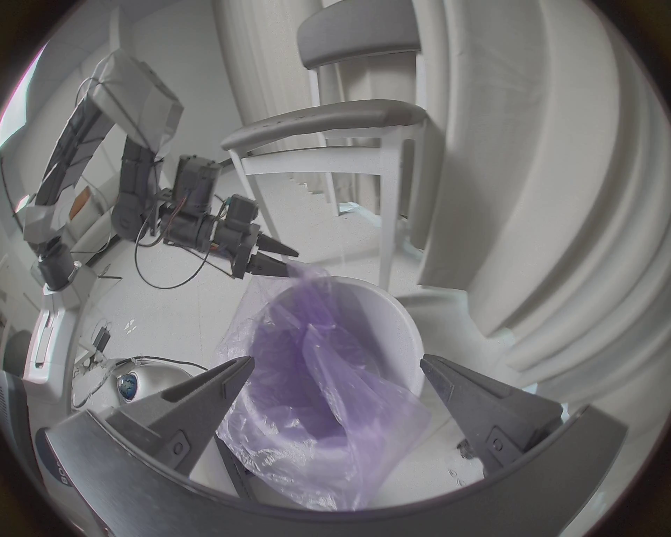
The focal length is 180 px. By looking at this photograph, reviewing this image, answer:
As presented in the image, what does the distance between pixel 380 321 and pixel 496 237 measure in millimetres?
307

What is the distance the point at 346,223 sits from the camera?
0.768 meters

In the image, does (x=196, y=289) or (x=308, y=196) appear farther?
(x=308, y=196)

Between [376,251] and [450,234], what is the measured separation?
30.0 centimetres

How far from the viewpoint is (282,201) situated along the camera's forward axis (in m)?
1.010

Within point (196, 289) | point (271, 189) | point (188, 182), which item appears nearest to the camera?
point (188, 182)

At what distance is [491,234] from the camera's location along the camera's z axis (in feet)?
0.981

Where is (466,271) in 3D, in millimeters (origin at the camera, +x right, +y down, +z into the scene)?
(331, 8, 394)

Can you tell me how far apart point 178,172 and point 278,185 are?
1189 millimetres

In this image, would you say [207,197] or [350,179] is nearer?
[207,197]

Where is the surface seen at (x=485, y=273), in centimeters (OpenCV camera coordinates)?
(35.2, 1.1, 34.9)

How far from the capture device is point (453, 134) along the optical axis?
8.42 inches

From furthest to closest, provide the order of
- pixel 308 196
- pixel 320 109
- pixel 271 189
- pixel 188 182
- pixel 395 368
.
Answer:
pixel 271 189
pixel 308 196
pixel 395 368
pixel 320 109
pixel 188 182

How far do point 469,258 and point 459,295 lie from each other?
14.9cm

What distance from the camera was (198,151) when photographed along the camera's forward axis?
181.2 centimetres

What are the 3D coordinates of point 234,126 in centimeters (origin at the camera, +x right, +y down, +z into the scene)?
(-139.0, -197.1, 190.5)

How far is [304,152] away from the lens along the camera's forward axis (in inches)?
9.95

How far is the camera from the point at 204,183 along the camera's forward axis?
171 mm

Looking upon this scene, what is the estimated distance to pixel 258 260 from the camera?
0.224 m

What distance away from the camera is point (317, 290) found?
0.266m

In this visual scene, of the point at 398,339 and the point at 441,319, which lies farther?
the point at 441,319

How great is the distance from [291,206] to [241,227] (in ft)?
2.594

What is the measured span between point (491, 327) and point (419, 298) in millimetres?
204
